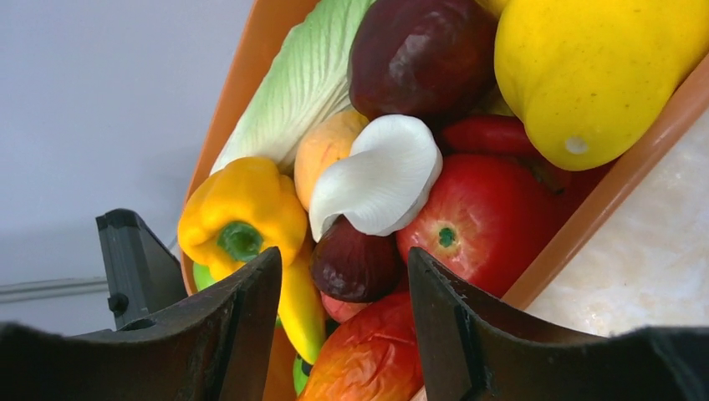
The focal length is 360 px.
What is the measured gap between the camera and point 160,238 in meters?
0.80

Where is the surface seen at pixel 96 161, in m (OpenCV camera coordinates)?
(-0.388, -0.062, 0.537)

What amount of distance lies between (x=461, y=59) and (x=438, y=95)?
18 mm

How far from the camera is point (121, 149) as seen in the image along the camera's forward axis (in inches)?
21.03

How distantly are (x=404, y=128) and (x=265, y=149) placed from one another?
0.13m

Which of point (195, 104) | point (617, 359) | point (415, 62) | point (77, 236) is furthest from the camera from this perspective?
point (77, 236)

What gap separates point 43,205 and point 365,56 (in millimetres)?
654

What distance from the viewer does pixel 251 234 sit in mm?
219

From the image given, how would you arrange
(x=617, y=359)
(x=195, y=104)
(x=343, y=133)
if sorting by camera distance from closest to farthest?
(x=617, y=359) → (x=343, y=133) → (x=195, y=104)

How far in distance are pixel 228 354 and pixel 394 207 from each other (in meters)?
0.10

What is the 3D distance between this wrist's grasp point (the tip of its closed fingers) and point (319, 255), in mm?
45

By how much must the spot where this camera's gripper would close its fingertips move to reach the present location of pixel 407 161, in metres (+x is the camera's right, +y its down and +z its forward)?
(0.029, -0.040, 0.020)

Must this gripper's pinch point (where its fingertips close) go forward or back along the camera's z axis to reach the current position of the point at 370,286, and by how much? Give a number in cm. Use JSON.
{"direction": "forward", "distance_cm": 3.2}

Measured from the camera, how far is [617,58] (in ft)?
0.34

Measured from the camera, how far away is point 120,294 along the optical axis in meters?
0.44

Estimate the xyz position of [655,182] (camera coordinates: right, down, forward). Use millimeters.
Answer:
(200, -14, 237)

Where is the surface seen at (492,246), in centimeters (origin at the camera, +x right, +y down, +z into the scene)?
(6.0, 1.9, 15.6)

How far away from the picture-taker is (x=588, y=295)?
260mm

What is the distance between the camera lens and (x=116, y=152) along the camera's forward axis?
0.54m

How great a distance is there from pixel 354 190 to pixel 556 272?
0.301 feet

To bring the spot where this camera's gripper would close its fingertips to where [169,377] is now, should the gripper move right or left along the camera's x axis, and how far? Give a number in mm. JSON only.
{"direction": "left", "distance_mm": 25}

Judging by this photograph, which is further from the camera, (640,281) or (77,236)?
(77,236)

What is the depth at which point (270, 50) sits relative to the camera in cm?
29.2

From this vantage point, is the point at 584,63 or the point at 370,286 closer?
the point at 584,63

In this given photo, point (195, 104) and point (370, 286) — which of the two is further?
point (195, 104)

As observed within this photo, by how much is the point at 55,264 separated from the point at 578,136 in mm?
958

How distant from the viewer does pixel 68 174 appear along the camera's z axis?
1.774 feet
